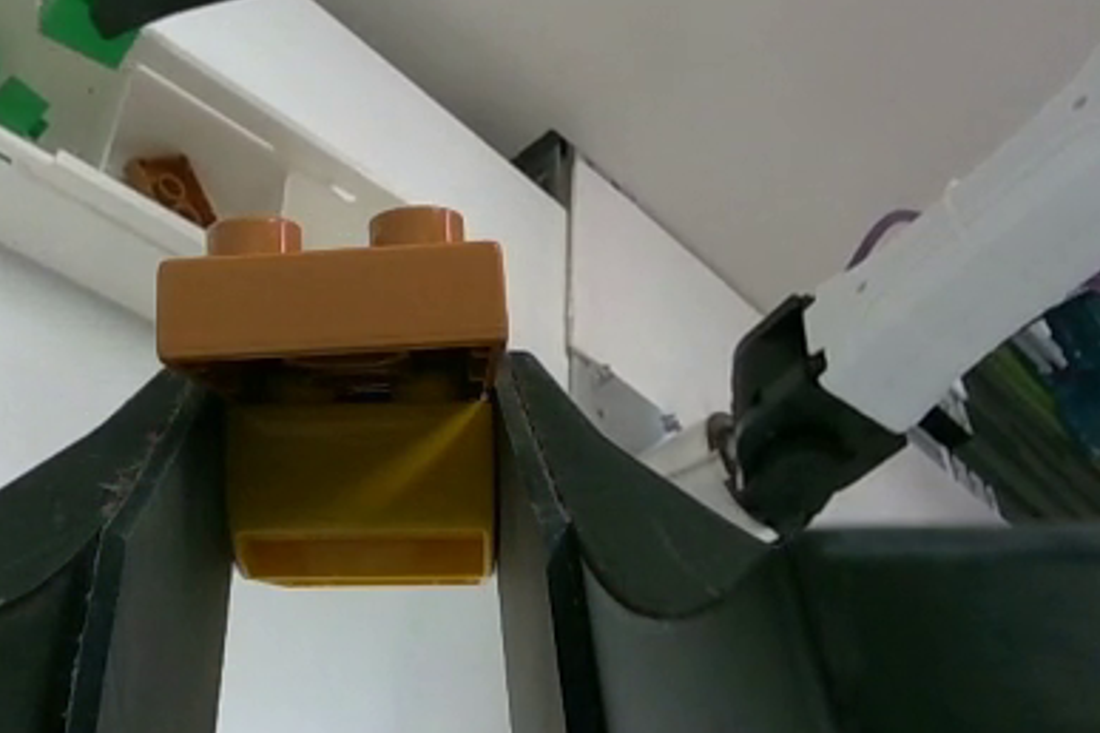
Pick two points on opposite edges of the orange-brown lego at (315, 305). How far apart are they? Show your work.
Actual size ≈ 3.1 cm
Endpoints: (159, 309), (503, 302)
Size in the image = √((503 − 159)² + (309 − 302)²) = 344 px
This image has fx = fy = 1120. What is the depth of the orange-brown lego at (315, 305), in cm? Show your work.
Distance from the camera = focal length × actual size ÷ size in the image = 1120 × 3.1 ÷ 344 = 10.1 cm
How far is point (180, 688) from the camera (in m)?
0.10
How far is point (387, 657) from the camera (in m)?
0.45
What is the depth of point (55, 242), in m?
0.43
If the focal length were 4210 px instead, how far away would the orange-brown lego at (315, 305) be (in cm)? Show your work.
Distance from the camera = focal length × actual size ÷ size in the image = 4210 × 3.1 ÷ 344 = 37.9 cm
